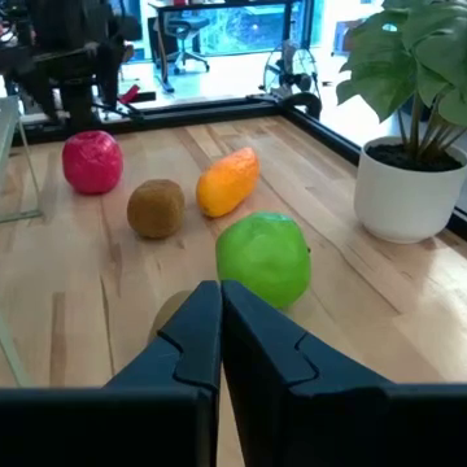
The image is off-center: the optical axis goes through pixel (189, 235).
**Question:** Could you estimate the x, y, z coordinates of the green ball relative to the camera? I'd like them in cm, and the axes are x forward, y right, z up.
**Answer:** (30.9, 5.6, -1.7)

